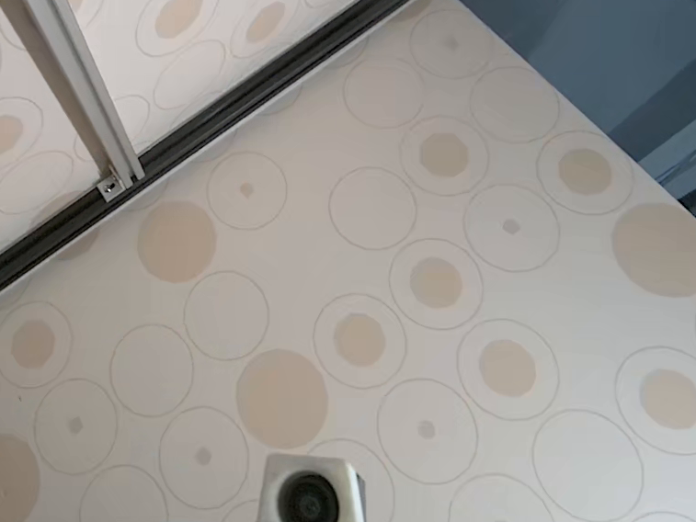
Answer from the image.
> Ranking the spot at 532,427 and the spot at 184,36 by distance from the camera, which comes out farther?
Seen from the camera, of the spot at 532,427 and the spot at 184,36 the further one is the spot at 532,427.
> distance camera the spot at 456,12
The camera's distance to the spot at 456,12 comes out to 91 centimetres.
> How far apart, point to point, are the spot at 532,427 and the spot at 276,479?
distance from the spot at 532,427 to the spot at 276,479 is roughly 58 centimetres
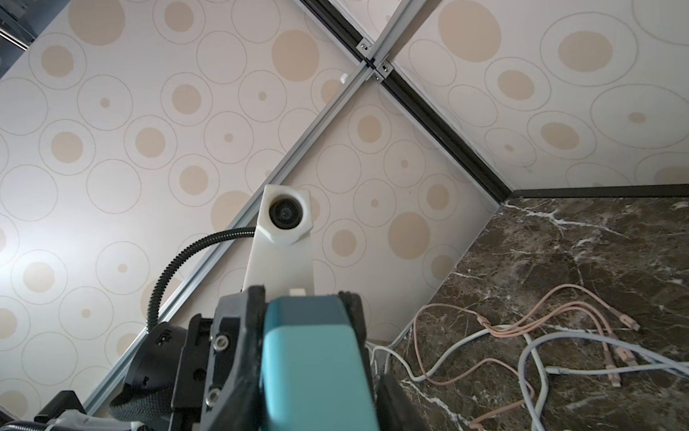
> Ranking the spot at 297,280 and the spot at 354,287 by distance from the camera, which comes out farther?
Seen from the camera, of the spot at 297,280 and the spot at 354,287 the further one is the spot at 354,287.
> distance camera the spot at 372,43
The camera's distance to the spot at 372,43 comes out to 67 centimetres.
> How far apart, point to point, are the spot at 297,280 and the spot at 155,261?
distance from the spot at 297,280 to the spot at 155,261 is roughly 56 centimetres
